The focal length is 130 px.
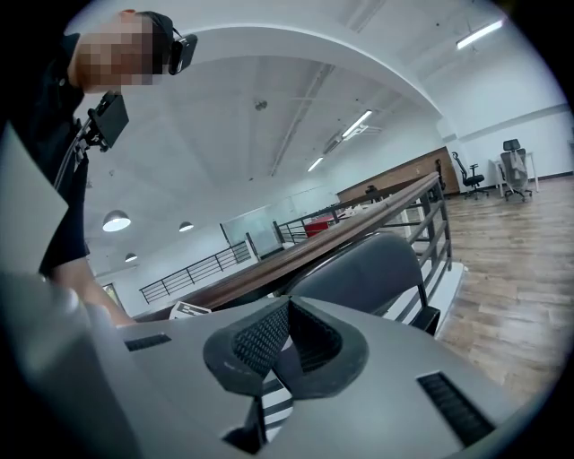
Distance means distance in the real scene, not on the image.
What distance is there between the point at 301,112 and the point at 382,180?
3837 millimetres

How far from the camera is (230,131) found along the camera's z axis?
2.650 metres

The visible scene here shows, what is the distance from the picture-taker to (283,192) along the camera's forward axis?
6.575m

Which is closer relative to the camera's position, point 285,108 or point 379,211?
point 379,211

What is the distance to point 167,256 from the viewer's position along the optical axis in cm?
469.6

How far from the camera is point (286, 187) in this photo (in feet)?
21.669

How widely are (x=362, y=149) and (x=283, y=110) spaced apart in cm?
357.0

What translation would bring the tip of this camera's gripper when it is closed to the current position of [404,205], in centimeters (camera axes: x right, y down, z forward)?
(49.9, -15.3, 37.1)

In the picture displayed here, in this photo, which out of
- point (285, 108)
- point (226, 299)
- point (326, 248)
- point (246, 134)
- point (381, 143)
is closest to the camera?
point (226, 299)

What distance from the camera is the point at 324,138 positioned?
13.971 ft

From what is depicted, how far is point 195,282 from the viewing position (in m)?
4.972

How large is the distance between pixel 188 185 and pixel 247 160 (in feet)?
7.237

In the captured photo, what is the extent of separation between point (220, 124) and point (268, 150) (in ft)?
6.482

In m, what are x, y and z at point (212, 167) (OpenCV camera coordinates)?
(-2.453, -1.934, 3.685)

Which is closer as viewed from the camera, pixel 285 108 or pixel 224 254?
pixel 285 108

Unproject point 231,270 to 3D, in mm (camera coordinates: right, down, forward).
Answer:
(-2483, 1757, 5344)

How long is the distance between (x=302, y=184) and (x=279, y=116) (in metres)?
4.256

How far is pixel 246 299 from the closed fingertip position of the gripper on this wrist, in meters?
0.228

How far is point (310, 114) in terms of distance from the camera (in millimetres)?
2857

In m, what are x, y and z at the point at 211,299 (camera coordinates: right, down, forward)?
(-0.181, 0.162, 0.262)

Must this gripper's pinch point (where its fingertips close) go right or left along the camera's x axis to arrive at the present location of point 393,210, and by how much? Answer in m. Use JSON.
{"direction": "right", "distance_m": 0.399}

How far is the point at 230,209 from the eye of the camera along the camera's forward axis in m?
5.735

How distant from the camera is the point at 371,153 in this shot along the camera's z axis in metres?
4.271

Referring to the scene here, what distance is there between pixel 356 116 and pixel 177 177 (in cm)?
577.8

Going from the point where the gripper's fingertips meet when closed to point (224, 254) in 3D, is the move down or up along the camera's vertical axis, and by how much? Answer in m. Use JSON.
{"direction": "down", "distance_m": 1.077}

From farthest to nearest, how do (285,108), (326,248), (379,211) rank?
(285,108)
(379,211)
(326,248)

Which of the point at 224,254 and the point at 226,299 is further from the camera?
the point at 224,254
